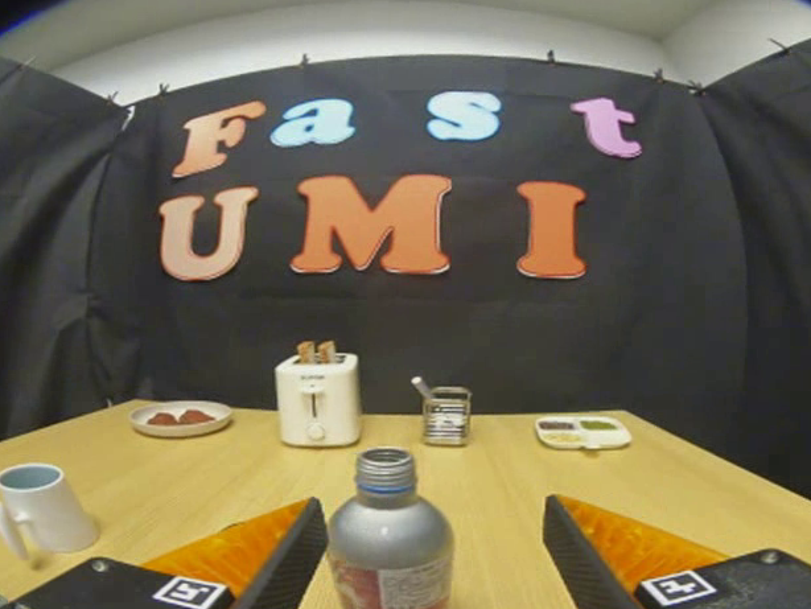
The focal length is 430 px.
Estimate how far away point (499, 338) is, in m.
0.887
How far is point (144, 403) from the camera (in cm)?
89.6
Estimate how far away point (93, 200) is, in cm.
87.5
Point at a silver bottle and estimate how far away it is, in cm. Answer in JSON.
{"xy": [388, 527], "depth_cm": 19.6}
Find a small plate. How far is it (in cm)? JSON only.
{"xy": [571, 432], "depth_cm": 68.6}
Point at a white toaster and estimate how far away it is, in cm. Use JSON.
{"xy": [318, 395], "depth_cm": 63.3}
